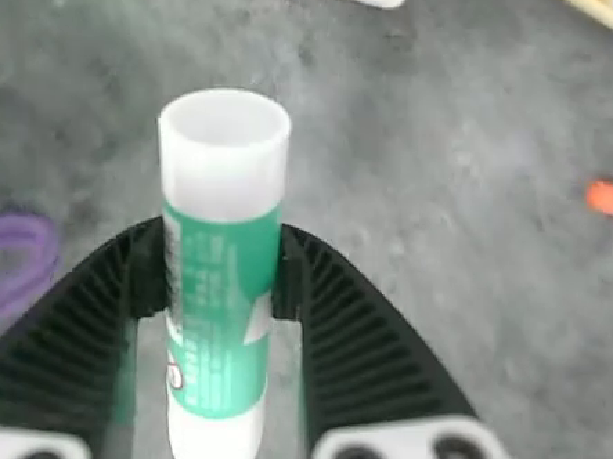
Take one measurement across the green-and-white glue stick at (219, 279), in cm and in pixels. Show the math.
Real size ≈ 2.0 cm
Endpoints: (168, 279), (273, 279)
Size in pixels = 273 - 168 = 105 px
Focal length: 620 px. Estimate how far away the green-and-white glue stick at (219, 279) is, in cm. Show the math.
Depth = focal length · real size / size in pixels = 620 · 2.0 / 105 = 11.8 cm
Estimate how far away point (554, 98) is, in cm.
18.8
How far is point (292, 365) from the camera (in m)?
0.228
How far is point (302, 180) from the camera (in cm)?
20.0
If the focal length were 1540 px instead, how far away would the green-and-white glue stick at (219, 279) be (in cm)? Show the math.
Depth = focal length · real size / size in pixels = 1540 · 2.0 / 105 = 29.3 cm
